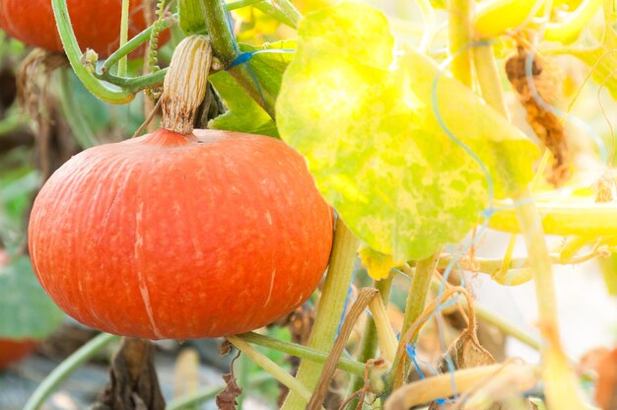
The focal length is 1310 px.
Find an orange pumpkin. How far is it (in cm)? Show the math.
Pixel: (179, 236)
Endpoints: (32, 241), (330, 227)
Apparent span = sqrt((330 - 32)**2 + (241 - 227)**2) = 298 px
Real span ~ 20.2 cm
Distance from the camera = focal length * real span / apparent span = 1310 * 20.2 / 298 = 88.8 cm
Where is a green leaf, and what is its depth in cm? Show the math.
Pixel: (241, 100)
Endpoints: (230, 130), (280, 41)
Apparent span = sqrt((280 - 230)**2 + (130 - 41)**2) = 102 px
Real span ~ 7.9 cm
Distance from the camera = focal length * real span / apparent span = 1310 * 7.9 / 102 = 101.5 cm
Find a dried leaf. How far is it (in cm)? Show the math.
Pixel: (539, 111)
Endpoints: (518, 47), (566, 179)
Apparent span = sqrt((566 - 518)**2 + (179 - 47)**2) = 140 px
Real span ~ 9.8 cm
Distance from the camera = focal length * real span / apparent span = 1310 * 9.8 / 140 = 91.7 cm
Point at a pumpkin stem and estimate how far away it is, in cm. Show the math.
Pixel: (185, 84)
Endpoints: (173, 131), (198, 35)
Apparent span = sqrt((198 - 173)**2 + (131 - 35)**2) = 99 px
Real span ~ 6.9 cm
Distance from the camera = focal length * real span / apparent span = 1310 * 6.9 / 99 = 91.3 cm
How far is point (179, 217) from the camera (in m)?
0.869
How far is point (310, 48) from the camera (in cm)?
78.8
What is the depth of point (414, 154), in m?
0.797
